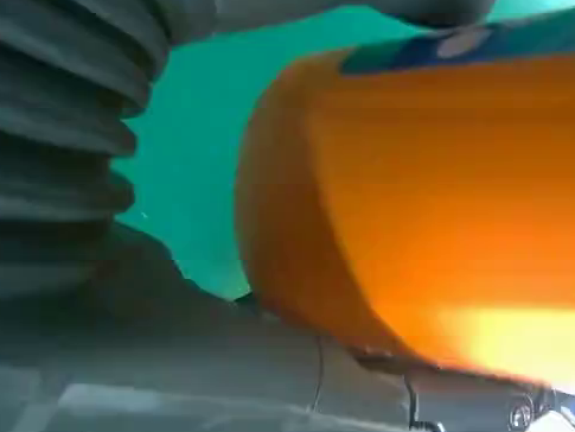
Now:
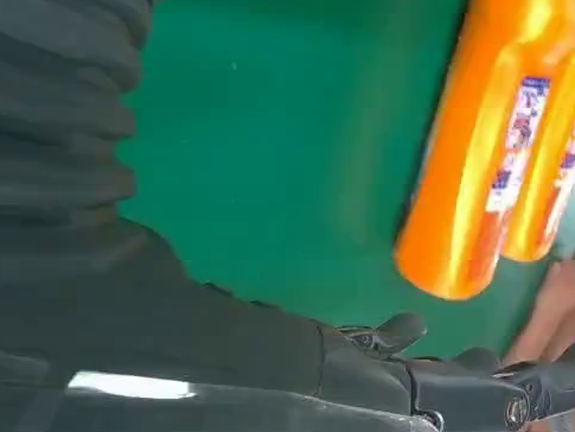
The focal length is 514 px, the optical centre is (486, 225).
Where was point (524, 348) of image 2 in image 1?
out of view
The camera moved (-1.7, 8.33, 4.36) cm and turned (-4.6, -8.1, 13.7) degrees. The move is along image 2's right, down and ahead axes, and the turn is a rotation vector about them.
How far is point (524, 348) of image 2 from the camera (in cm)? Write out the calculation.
Same point in image 1: out of view, so can't triangulate
Estimated depth ≈ 82.0 cm
